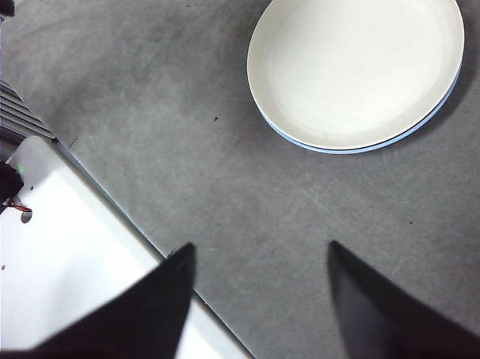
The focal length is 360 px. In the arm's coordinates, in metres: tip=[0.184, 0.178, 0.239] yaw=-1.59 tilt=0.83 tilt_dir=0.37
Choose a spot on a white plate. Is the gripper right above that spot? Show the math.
White plate: pixel (356, 58)
Spot straight below the gripper: (354, 290)
Offset right in the image ~ 0.024 m
Offset up in the image ~ 0.223 m
Image right, in the arm's axes = (cos(yaw), sin(yaw)) = (cos(-1.59), sin(-1.59)) = (-0.019, -1.000)
Image up, in the arm's axes = (-sin(yaw), cos(yaw)) = (1.000, -0.019)
Move = offset right * image right + offset up * image up = 0.024 * (-0.019, -1.000) + 0.223 * (1.000, -0.019) = (0.223, -0.028) m
New position = tip + move = (0.184, 0.178) + (0.223, -0.028) = (0.407, 0.150) m
Distance to move = sqrt(0.223**2 + (-0.028)**2) = 0.225 m
Lined up (within 0.02 m)? 0.225 >= 0.02, so no
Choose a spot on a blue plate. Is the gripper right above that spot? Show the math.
Blue plate: pixel (360, 149)
Spot straight below the gripper: (354, 290)
Offset right in the image ~ 0.020 m
Offset up in the image ~ 0.119 m
Image right, in the arm's axes = (cos(yaw), sin(yaw)) = (cos(-1.59), sin(-1.59)) = (-0.019, -1.000)
Image up, in the arm's axes = (-sin(yaw), cos(yaw)) = (1.000, -0.019)
Move = offset right * image right + offset up * image up = 0.020 * (-0.019, -1.000) + 0.119 * (1.000, -0.019) = (0.119, -0.022) m
New position = tip + move = (0.184, 0.178) + (0.119, -0.022) = (0.303, 0.156) m
Distance to move = sqrt(0.119**2 + (-0.022)**2) = 0.121 m
Lined up (within 0.02 m)? 0.121 >= 0.02, so no
